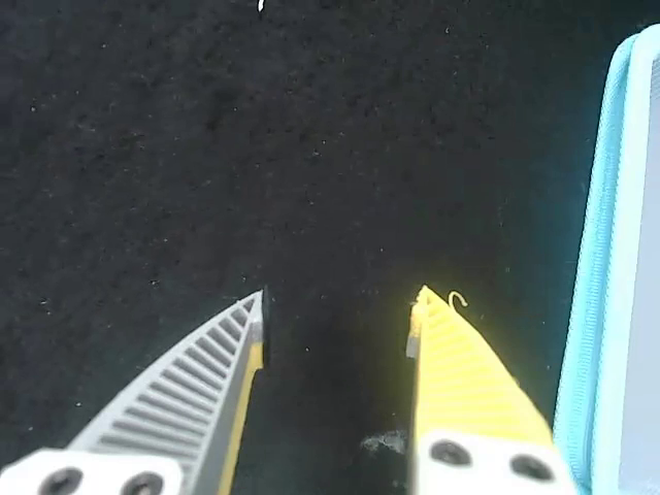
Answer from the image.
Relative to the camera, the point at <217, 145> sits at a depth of 18.6 cm.
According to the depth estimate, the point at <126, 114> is 18.3 cm from the camera.
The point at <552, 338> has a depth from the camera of 19.5 cm.
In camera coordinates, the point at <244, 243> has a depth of 18.1 cm.
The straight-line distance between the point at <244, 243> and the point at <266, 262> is 1.1 cm.
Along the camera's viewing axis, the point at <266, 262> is 18.1 cm out.
